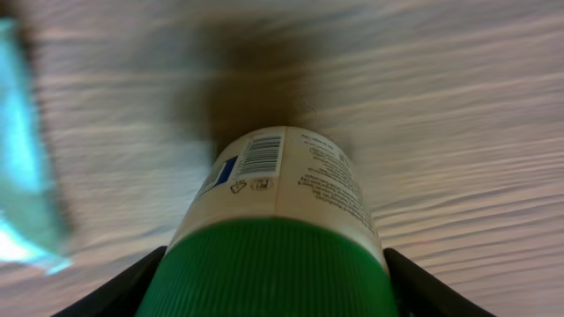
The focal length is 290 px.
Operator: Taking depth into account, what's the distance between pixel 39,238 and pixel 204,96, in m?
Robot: 0.091m
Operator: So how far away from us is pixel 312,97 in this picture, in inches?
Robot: 4.7in
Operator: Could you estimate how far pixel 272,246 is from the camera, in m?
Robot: 0.061m
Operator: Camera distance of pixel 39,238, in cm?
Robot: 11.8cm
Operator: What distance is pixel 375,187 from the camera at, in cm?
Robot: 14.1cm
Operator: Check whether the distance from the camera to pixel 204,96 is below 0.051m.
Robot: Nope
